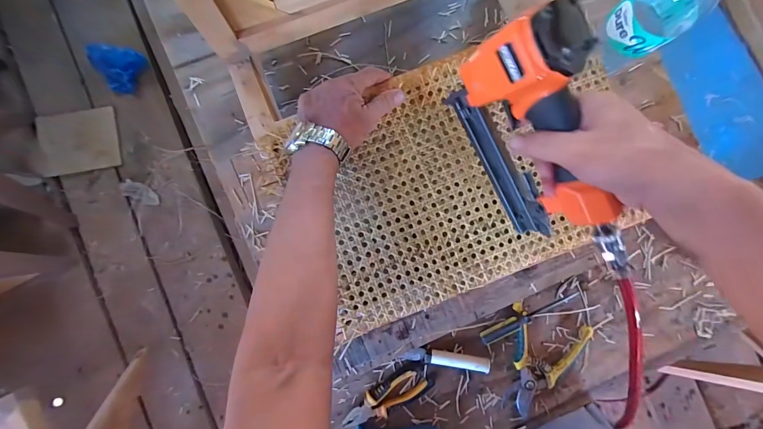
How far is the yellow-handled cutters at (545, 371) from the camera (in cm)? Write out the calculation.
Edge pixels: (591, 326), (517, 413)
Real size parallel to the image plane ≈ 19.0 cm
Size in pixels = √((591 - 517)² + (413 - 326)²) = 114 px
Focal length ≈ 330 px
Distance = focal length · real size / size in pixels = 330 · 19.0 / 114 = 55.0 cm
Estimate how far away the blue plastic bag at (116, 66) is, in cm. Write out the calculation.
Edge pixels: (88, 60), (147, 60)
Real size parallel to the image plane ≈ 23.6 cm
Size in pixels = 147 - 88 = 59 px
Distance = focal length · real size / size in pixels = 330 · 23.6 / 59 = 132.0 cm
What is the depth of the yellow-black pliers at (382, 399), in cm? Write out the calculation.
Edge pixels: (347, 428), (426, 365)
Real size parallel to the image plane ≈ 16.5 cm
Size in pixels = √((426 - 347)² + (428 - 365)²) = 101 px
Distance = focal length · real size / size in pixels = 330 · 16.5 / 101 = 53.9 cm
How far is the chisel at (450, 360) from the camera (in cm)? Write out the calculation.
Edge pixels: (405, 352), (490, 366)
Real size parallel to the image plane ≈ 14.0 cm
Size in pixels = √((490 - 405)² + (366 - 352)²) = 86 px
Distance = focal length · real size / size in pixels = 330 · 14.0 / 86 = 53.7 cm
